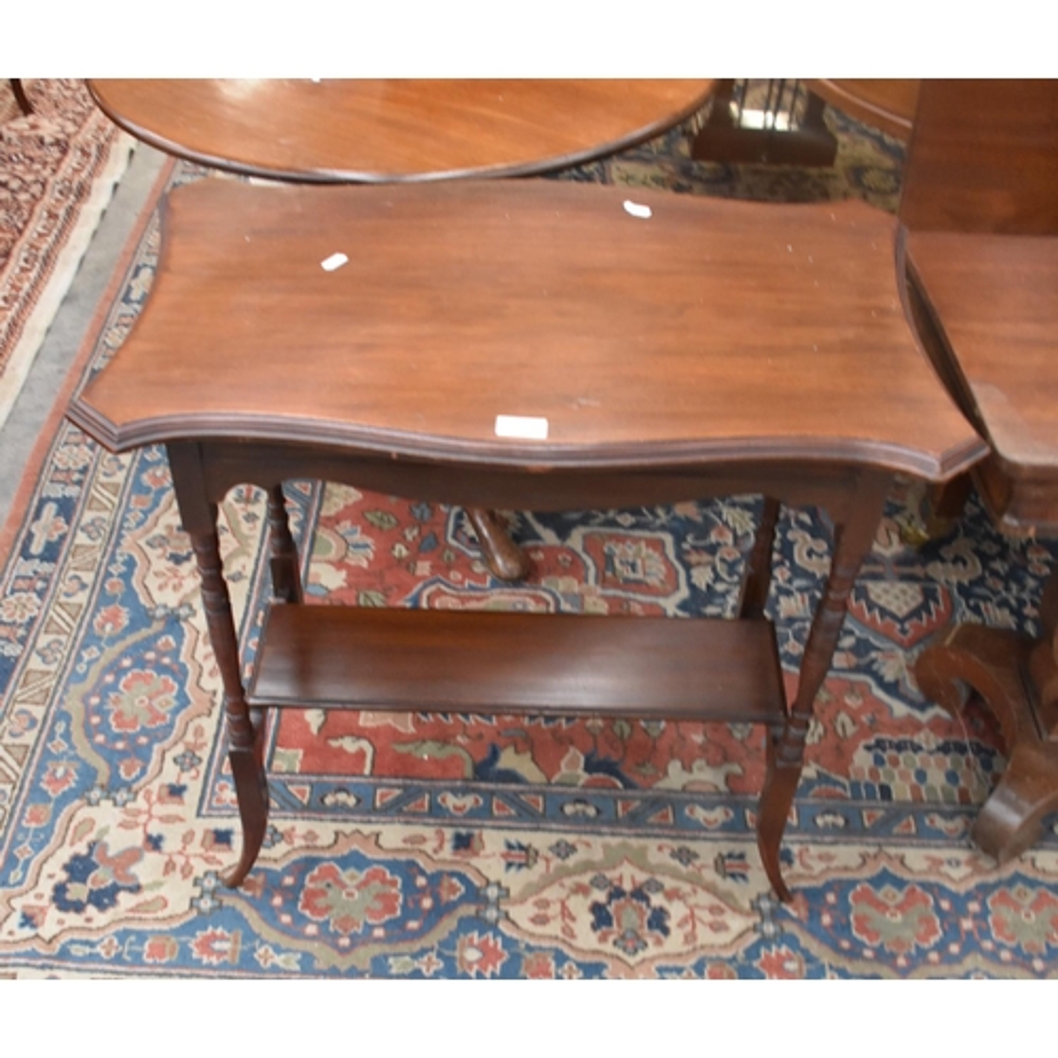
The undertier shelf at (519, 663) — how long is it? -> The real-world length of the undertier shelf at (519, 663) comes to approximately 1.7 ft.
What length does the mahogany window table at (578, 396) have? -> Lengthwise, the mahogany window table at (578, 396) comes in at around 2.6 ft.
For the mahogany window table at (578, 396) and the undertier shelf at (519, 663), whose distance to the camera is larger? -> Measured from the camera, the farther of the mahogany window table at (578, 396) and the undertier shelf at (519, 663) is the undertier shelf.
